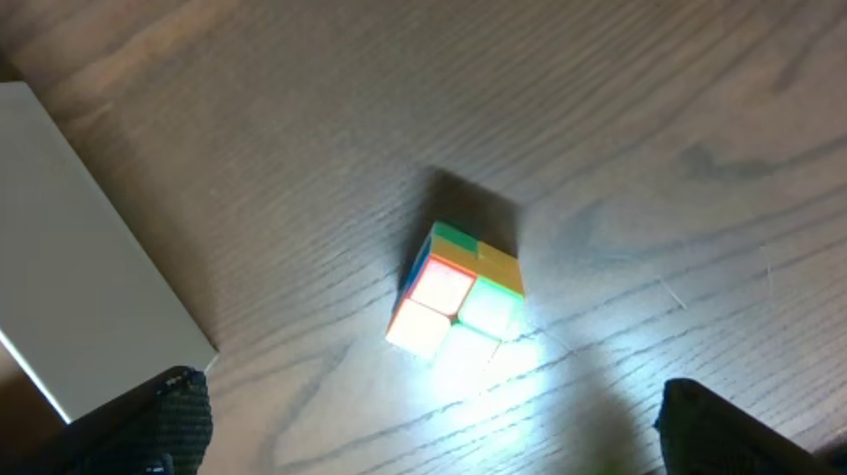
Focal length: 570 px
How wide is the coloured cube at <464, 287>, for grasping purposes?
About 5.2 centimeters.
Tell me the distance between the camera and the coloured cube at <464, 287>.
About 26.2 centimeters.
